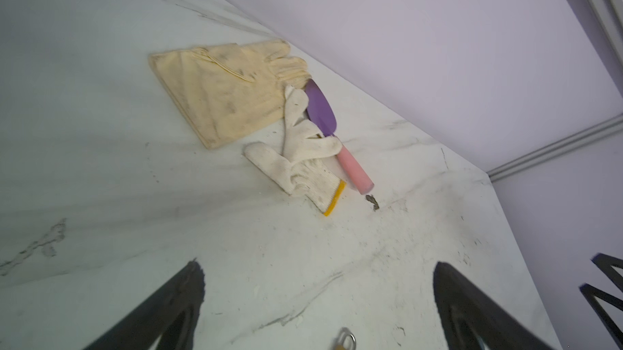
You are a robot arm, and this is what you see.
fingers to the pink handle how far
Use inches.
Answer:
10.5 inches
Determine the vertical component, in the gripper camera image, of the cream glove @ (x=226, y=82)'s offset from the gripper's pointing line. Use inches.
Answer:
up 0.6 inches
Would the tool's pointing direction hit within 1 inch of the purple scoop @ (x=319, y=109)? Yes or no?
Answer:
no
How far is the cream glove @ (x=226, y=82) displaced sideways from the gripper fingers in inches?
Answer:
left 5.2 inches
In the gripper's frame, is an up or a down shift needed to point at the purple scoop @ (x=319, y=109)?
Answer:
down
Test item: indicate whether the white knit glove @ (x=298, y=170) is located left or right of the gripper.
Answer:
left
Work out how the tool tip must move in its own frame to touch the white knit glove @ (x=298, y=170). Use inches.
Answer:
left 1.1 inches, down 3.3 inches, forward 8.3 inches
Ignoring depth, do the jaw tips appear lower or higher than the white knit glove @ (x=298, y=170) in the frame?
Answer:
lower
